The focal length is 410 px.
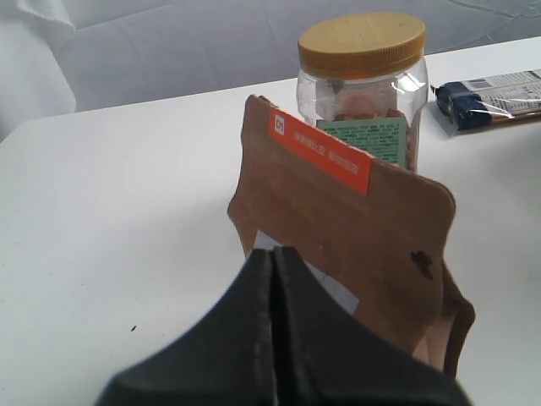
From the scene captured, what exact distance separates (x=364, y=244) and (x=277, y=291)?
103mm

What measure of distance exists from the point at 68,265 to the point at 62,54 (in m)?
0.521

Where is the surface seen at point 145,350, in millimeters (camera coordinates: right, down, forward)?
(-90, 121, 305)

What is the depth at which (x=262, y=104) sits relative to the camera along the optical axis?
0.741 ft

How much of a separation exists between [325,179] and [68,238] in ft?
1.080

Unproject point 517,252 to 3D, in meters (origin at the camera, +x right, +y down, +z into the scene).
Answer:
(0.188, 0.052, 0.318)

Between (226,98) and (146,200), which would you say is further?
(226,98)

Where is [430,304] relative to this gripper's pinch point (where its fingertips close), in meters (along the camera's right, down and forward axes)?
(0.063, 0.017, 0.049)

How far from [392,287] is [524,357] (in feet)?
0.456

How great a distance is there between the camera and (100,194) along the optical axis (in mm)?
478

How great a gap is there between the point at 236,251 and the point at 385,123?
0.182 metres

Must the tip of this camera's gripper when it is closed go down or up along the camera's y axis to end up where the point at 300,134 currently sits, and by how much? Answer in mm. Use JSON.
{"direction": "up", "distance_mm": 56}

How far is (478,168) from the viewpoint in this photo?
0.403 metres

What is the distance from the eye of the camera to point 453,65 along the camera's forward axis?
0.595 m

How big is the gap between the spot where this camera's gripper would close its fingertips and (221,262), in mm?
249

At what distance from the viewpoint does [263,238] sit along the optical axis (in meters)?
0.269

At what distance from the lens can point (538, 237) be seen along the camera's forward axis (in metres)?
0.326

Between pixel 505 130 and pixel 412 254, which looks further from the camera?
pixel 505 130

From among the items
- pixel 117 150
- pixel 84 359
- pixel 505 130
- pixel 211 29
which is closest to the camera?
pixel 84 359

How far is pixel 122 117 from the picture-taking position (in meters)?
0.635

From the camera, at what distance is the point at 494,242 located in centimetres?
33.0

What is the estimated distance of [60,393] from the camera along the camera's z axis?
290 millimetres

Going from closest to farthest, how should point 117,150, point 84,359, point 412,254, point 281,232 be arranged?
point 412,254, point 281,232, point 84,359, point 117,150

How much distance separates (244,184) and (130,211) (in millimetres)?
221

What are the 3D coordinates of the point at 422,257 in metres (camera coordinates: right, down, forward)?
(0.060, 0.029, 0.163)

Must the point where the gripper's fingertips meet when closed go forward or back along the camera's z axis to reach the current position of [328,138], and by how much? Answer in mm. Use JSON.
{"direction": "forward", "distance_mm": 69}
